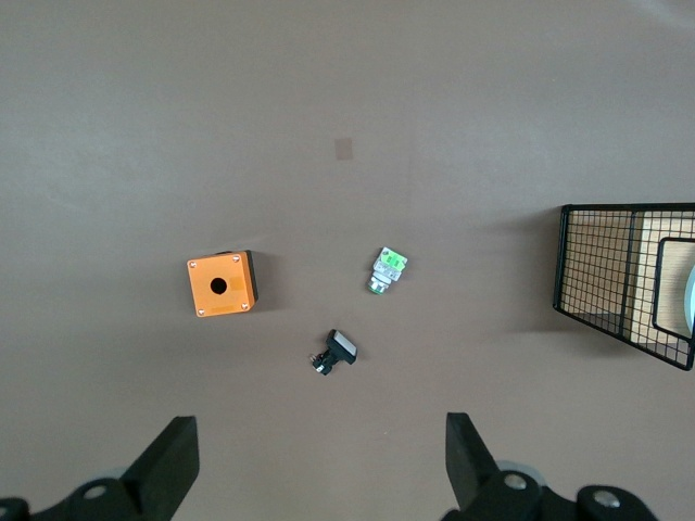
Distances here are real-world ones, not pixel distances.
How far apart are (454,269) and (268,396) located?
0.34 m

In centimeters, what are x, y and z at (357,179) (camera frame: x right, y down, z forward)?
(1.0, -12.1, 59.7)

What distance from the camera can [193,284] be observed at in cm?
54.8

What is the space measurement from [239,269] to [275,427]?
0.27 m

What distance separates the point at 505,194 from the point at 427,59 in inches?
8.64

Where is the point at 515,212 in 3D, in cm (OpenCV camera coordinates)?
(23.9, -7.7, 61.1)

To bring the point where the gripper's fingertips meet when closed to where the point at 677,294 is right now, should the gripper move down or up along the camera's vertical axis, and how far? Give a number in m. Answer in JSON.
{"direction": "up", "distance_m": 0.032}

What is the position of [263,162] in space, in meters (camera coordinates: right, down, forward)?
(-0.123, -0.144, 0.590)

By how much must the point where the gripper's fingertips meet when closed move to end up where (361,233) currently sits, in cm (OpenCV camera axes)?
(2.5, -10.7, 44.4)

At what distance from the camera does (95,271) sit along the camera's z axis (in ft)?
1.99

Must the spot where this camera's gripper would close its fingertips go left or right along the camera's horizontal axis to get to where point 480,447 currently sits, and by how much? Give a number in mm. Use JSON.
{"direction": "right", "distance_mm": 49}

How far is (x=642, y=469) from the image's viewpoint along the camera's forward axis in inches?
26.60

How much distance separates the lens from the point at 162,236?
601 mm

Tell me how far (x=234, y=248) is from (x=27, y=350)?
13.60 inches

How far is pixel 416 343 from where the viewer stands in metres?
0.63

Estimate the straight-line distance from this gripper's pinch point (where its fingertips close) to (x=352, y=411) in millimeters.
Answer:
510

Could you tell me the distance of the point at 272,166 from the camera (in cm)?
59.1

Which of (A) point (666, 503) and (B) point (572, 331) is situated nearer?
(B) point (572, 331)

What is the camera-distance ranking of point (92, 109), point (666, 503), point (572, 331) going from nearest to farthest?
1. point (92, 109)
2. point (572, 331)
3. point (666, 503)

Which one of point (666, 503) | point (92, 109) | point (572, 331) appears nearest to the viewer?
point (92, 109)

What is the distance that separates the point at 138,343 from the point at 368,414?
36.2 cm

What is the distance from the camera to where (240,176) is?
1.942ft

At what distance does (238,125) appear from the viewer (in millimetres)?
582

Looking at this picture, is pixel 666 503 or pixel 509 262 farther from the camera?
pixel 666 503

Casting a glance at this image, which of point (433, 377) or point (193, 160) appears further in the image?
point (433, 377)

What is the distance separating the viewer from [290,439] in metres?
0.65

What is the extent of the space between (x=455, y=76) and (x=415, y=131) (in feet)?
0.31
